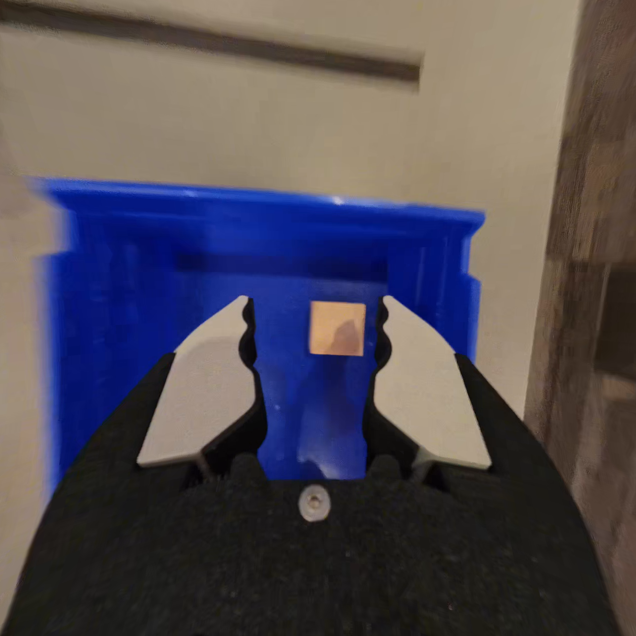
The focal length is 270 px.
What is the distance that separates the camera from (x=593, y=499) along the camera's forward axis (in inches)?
42.04

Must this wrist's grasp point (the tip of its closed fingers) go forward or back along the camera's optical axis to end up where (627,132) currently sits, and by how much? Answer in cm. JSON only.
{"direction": "forward", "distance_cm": 83.7}

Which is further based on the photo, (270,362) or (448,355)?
(270,362)

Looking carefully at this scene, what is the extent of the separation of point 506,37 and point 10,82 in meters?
0.40

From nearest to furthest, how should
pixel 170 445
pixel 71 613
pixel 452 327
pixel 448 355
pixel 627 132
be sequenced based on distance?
1. pixel 71 613
2. pixel 170 445
3. pixel 448 355
4. pixel 452 327
5. pixel 627 132

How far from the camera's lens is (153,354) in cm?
20.2

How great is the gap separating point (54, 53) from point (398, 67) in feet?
0.89

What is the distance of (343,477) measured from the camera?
24.8 cm

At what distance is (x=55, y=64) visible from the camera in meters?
0.20

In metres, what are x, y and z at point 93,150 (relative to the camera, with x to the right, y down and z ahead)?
(-0.179, -0.133, 0.213)

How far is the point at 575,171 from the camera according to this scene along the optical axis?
98.3cm

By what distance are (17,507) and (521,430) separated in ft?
1.22

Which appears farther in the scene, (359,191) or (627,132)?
(627,132)

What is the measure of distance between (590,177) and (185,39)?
1.39m

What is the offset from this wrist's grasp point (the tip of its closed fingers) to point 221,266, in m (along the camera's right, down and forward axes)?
(-0.082, -0.034, 0.083)

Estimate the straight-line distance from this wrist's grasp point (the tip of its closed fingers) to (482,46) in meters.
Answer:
0.28

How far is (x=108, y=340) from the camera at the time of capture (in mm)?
159

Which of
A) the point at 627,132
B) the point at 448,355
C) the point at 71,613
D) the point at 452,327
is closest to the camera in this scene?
the point at 71,613

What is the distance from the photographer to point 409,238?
17.3 cm

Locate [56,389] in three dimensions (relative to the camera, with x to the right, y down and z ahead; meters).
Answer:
(-0.126, 0.034, 0.128)

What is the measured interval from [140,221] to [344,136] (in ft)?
0.57

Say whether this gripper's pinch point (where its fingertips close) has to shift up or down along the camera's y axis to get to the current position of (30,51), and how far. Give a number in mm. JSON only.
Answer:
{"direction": "up", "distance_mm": 193}

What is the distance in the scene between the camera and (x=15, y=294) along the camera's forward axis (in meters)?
0.22

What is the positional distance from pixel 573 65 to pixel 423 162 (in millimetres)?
1336

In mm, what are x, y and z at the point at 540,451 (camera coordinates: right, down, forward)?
(51, 31, 62)

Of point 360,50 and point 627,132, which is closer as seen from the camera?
point 360,50

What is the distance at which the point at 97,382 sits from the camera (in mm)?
152
